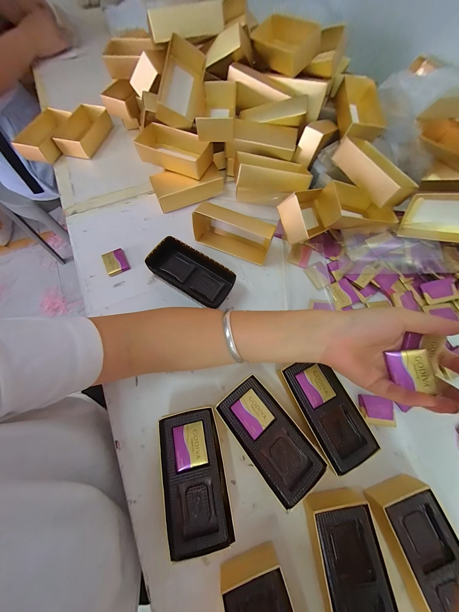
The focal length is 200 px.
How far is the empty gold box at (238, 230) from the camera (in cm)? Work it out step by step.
Edge pixels: (192, 219), (270, 245)
Real span ~ 12.7 cm
Apparent span = sqrt((270 - 192)**2 + (245 - 219)**2) = 82 px
Depth = focal length * real span / apparent span = 200 * 12.7 / 82 = 31.0 cm
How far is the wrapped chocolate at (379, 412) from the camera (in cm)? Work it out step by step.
Edge pixels: (359, 410), (394, 410)
Real span ~ 4.2 cm
Apparent span = 394 - 359 = 35 px
Depth = focal length * real span / apparent span = 200 * 4.2 / 35 = 24.0 cm
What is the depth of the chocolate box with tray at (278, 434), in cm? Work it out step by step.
Edge pixels: (231, 391), (309, 491)
Real span ~ 14.0 cm
Apparent span = sqrt((309 - 231)**2 + (491 - 391)**2) = 127 px
Depth = focal length * real span / apparent span = 200 * 14.0 / 127 = 22.0 cm
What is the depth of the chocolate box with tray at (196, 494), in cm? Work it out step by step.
Edge pixels: (181, 412), (204, 556)
Real span ~ 15.2 cm
Apparent span = sqrt((204 - 181)**2 + (556 - 412)**2) = 146 px
Depth = focal length * real span / apparent span = 200 * 15.2 / 146 = 20.8 cm
